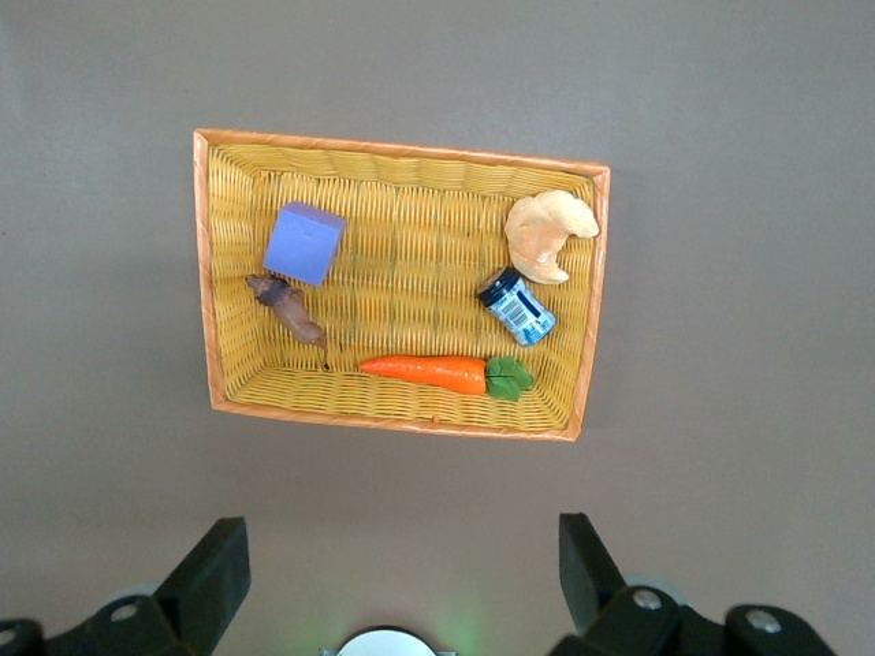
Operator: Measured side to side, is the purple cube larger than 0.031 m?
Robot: yes
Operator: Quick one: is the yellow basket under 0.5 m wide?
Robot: yes
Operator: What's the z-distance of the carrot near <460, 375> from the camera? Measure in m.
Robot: 0.575
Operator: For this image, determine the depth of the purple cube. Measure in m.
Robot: 0.509
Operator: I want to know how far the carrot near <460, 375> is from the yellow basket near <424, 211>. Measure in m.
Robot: 0.180
